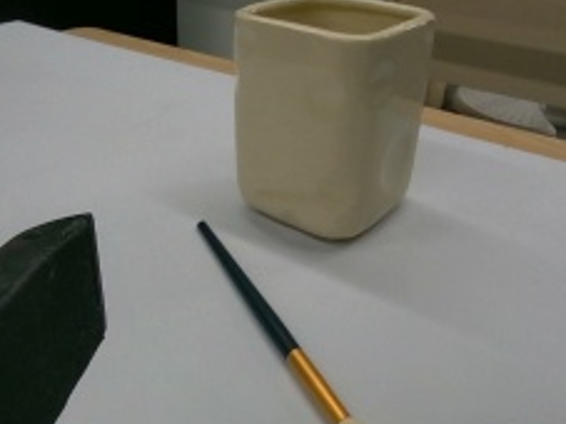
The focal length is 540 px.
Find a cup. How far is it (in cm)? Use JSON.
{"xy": [330, 48], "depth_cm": 22.5}
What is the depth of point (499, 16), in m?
1.326
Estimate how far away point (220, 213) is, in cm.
30.0
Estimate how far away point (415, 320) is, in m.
0.231
